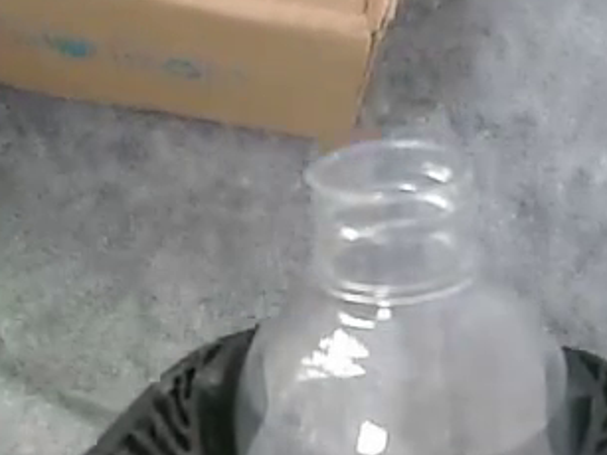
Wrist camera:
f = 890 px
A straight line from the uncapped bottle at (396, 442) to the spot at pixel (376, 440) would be 0.3 centimeters long.
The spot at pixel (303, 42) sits 17.7 centimeters from the camera.
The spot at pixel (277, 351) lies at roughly 12.7 centimeters from the camera.
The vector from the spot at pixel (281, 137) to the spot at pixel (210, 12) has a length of 6.2 centimeters.
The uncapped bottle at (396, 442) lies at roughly 11.8 centimeters from the camera.
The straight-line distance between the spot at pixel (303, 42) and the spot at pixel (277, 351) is 7.3 centimeters.
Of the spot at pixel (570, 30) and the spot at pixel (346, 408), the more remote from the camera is the spot at pixel (570, 30).
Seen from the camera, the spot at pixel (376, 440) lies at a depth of 11.8 centimeters.
